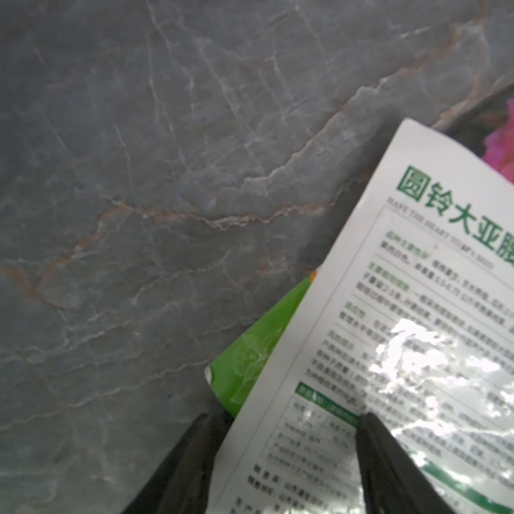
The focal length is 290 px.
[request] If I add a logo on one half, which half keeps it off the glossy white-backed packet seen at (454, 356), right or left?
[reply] left
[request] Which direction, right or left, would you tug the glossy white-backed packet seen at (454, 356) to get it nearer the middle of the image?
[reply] left
